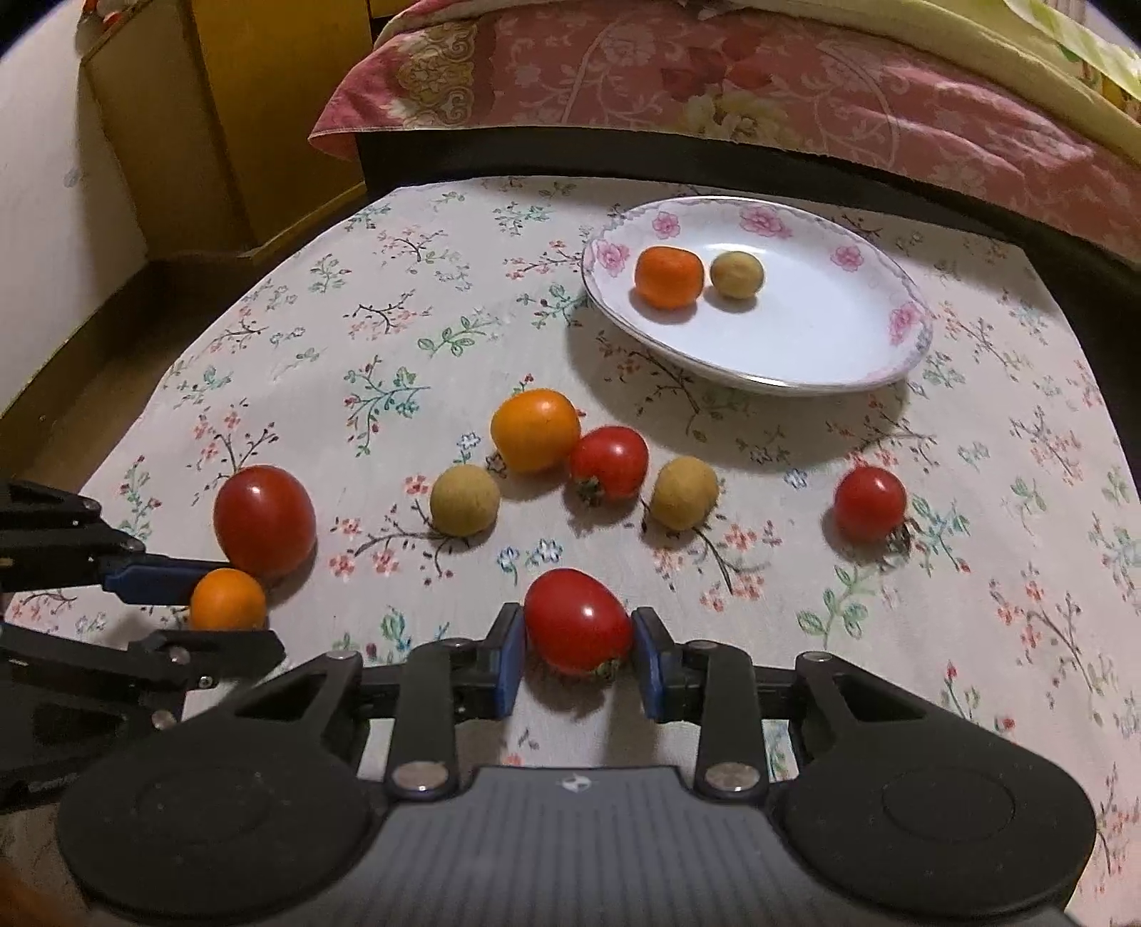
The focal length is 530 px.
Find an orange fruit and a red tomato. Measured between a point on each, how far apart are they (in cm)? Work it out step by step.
Orange fruit: at (535, 430), depth ≈ 19.6 cm
Red tomato: at (577, 621), depth ≈ 13.1 cm
Difference in the image plane ≈ 5.8 cm
Depth difference = 19.6 − 13.1 = 6.5 cm
Straight-line distance = √(difference in the image plane² + depth difference²) = √(5.8² + 6.5²) = 8.7 cm
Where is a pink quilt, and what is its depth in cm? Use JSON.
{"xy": [712, 78], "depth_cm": 28.6}
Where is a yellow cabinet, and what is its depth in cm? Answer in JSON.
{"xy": [234, 108], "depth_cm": 49.2}
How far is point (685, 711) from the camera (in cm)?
9.8
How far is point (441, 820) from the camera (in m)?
0.05
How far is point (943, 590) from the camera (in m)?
0.17
